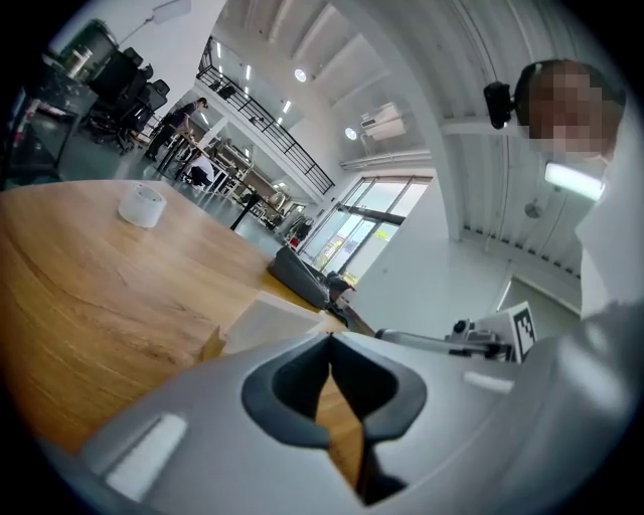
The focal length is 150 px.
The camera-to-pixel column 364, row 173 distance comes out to 5.04 metres.
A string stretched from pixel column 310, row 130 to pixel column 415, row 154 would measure 3.70 metres.
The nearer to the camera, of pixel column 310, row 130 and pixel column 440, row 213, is pixel column 440, row 213.
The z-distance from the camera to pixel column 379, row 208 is 4.23 metres.
